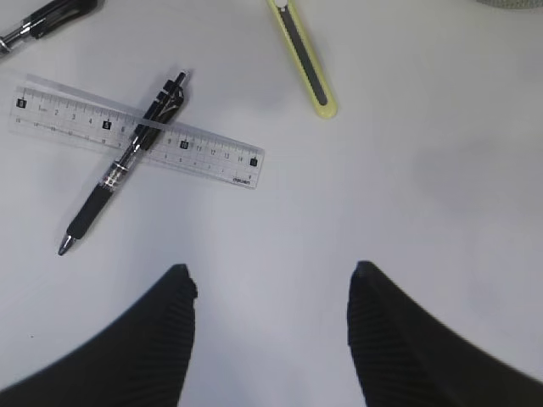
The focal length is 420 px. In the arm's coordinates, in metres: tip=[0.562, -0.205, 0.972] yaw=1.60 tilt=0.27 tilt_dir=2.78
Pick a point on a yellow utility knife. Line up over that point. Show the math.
Yellow utility knife: pixel (306, 52)
Where the gripper would land: (238, 178)
Gap right in the image ≈ 0.049 m
Gap up in the image ≈ 0.087 m
Image right, in the arm's axes = (cos(yaw), sin(yaw)) = (cos(1.60), sin(1.60)) = (-0.029, 1.000)
Image up, in the arm's axes = (-sin(yaw), cos(yaw)) = (-1.000, -0.029)
Move = gap right · image right + gap up · image up = 0.049 · (-0.029, 1.000) + 0.087 · (-1.000, -0.029) = (-0.088, 0.046) m
Goal = tip + move = (0.562, -0.205) + (-0.088, 0.046) = (0.474, -0.159) m
Distance to move = √((-0.088)² + 0.046²) = 0.099 m
Lined up already (within 0.02 m)? 0.099 ≥ 0.02, so no
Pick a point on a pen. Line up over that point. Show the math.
Pen: pixel (166, 105)
Where the gripper would land: (238, 178)
Gap right in the image ≈ -0.048 m
Gap up in the image ≈ 0.051 m
Image right, in the arm's axes = (cos(yaw), sin(yaw)) = (cos(1.60), sin(1.60)) = (-0.029, 1.000)
Image up, in the arm's axes = (-sin(yaw), cos(yaw)) = (-1.000, -0.029)
Move = gap right · image right + gap up · image up = -0.048 · (-0.029, 1.000) + 0.051 · (-1.000, -0.029) = (-0.050, -0.049) m
Goal = tip + move = (0.562, -0.205) + (-0.050, -0.049) = (0.512, -0.254) m
Distance to move = √((-0.050)² + (-0.049)²) = 0.070 m
Lined up already (within 0.02 m)? 0.070 ≥ 0.02, so no
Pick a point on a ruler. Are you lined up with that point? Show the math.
Ruler: pixel (42, 114)
Where the gripper would land: (238, 178)
Gap right in the image ≈ -0.123 m
Gap up in the image ≈ 0.046 m
Image right, in the arm's axes = (cos(yaw), sin(yaw)) = (cos(1.60), sin(1.60)) = (-0.029, 1.000)
Image up, in the arm's axes = (-sin(yaw), cos(yaw)) = (-1.000, -0.029)
Move = gap right · image right + gap up · image up = -0.123 · (-0.029, 1.000) + 0.046 · (-1.000, -0.029) = (-0.042, -0.124) m
Goal = tip + move = (0.562, -0.205) + (-0.042, -0.124) = (0.520, -0.329) m
Distance to move = √((-0.042)² + (-0.124)²) = 0.131 m
Lined up (within 0.02 m)? 0.131 ≥ 0.02, so no
